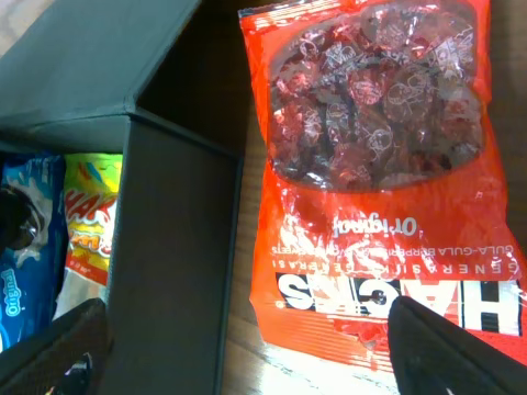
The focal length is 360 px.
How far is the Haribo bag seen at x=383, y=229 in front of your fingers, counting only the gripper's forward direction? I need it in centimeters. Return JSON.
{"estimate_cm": 4}
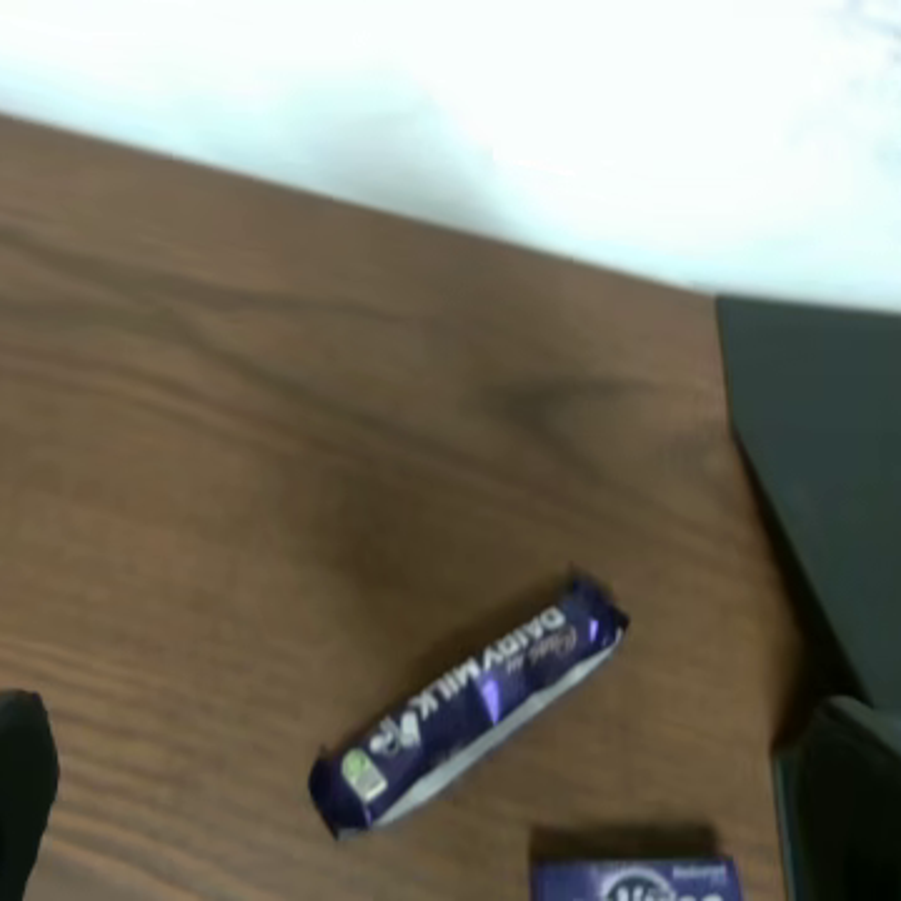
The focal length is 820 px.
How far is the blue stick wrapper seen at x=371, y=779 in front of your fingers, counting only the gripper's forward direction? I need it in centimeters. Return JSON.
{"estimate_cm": 15}
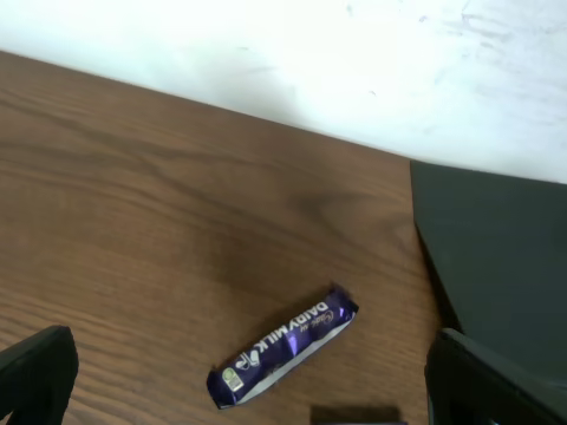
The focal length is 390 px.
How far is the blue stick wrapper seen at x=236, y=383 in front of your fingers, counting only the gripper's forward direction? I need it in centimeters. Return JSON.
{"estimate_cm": 14}
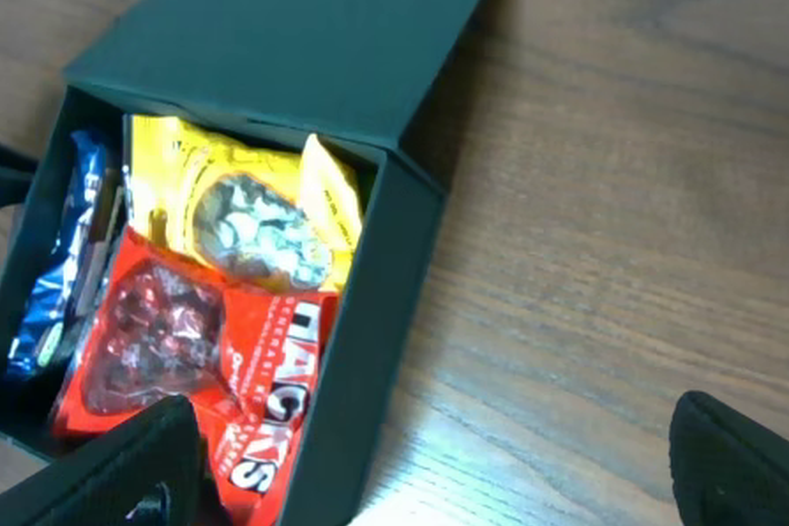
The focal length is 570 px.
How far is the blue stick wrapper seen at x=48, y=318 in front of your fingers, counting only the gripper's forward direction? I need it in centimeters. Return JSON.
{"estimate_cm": 18}
